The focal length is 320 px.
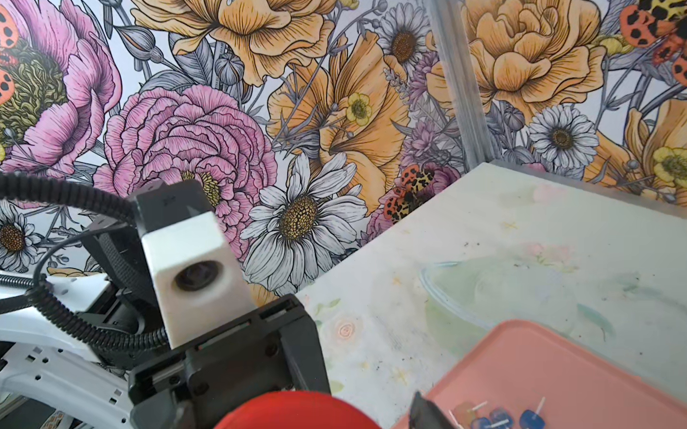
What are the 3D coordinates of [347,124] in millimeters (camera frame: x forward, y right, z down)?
(699, 3, -175)

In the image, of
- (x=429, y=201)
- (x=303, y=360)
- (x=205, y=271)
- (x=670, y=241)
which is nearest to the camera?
(x=205, y=271)

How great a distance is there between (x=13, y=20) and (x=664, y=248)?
967 millimetres

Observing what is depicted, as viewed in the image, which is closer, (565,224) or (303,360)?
(303,360)

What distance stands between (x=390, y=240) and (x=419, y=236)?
0.06m

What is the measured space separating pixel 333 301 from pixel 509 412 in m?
0.35

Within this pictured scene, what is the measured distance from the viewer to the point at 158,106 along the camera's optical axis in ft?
1.81

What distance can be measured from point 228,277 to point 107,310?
0.19 metres

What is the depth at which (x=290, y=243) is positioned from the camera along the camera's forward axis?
73.1cm

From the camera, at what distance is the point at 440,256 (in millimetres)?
634

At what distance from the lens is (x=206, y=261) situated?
0.432 feet

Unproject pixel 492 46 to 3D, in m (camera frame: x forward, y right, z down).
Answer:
(0.663, 0.275, -0.292)

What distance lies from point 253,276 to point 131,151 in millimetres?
343

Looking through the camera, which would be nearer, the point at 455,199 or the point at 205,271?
the point at 205,271

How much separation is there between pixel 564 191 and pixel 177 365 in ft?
2.24

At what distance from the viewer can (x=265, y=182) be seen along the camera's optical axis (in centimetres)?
66.7

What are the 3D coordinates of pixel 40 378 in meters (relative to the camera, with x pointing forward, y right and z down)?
(0.329, -0.352, 0.178)

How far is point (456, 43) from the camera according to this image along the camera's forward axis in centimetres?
71.6

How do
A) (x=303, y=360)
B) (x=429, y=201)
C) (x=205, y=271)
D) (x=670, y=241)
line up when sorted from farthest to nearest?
1. (x=429, y=201)
2. (x=670, y=241)
3. (x=303, y=360)
4. (x=205, y=271)

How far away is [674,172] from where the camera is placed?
521 mm

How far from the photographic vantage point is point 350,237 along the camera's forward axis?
789mm

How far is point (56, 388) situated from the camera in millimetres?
332

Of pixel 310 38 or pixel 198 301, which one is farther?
pixel 310 38
